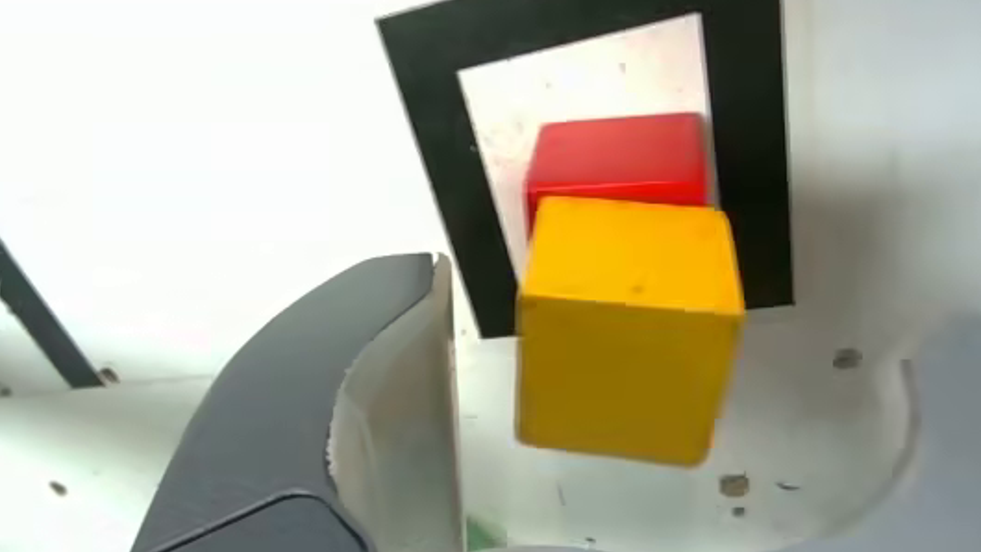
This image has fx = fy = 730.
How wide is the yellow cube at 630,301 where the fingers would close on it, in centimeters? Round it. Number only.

4

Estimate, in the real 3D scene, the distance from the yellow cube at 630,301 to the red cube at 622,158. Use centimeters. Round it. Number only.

5

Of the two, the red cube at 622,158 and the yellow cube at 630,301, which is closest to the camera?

yellow cube

